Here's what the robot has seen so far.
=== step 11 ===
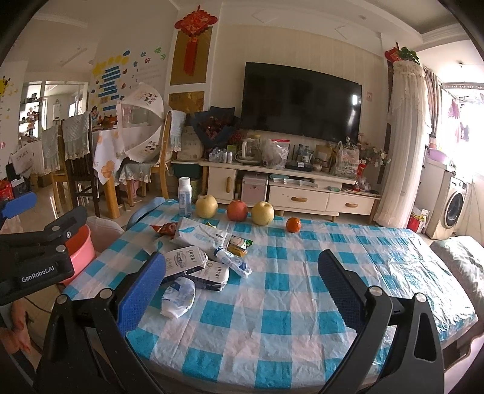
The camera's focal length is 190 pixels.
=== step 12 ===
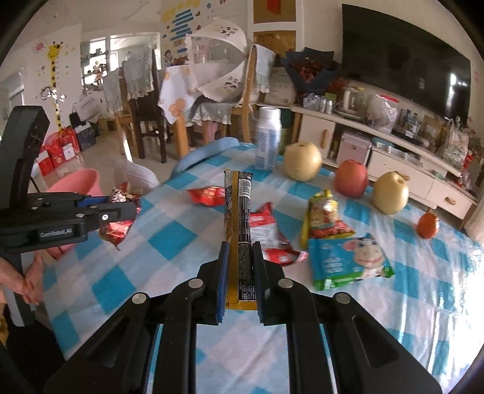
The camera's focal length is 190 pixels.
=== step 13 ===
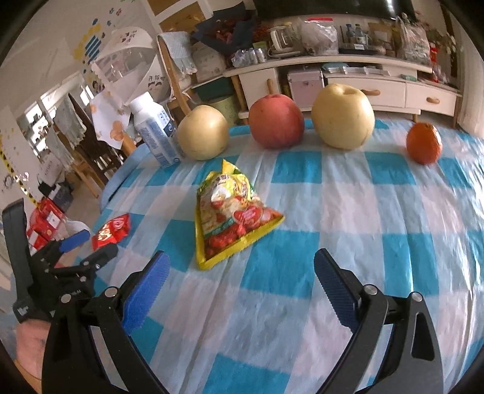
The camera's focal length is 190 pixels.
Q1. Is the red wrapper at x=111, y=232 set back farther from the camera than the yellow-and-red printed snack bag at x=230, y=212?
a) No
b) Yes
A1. b

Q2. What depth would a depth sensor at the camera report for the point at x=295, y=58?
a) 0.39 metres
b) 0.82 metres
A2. b

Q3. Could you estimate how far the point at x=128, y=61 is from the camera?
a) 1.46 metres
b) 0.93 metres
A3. b

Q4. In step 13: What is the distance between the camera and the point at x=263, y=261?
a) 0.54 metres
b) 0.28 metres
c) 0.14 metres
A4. c

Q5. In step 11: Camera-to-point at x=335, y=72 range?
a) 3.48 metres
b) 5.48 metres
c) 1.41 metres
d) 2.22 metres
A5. c

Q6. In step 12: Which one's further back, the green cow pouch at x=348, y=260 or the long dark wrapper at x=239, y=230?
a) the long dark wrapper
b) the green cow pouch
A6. b

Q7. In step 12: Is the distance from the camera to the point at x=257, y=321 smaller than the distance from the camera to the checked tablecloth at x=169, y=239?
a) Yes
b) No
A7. a

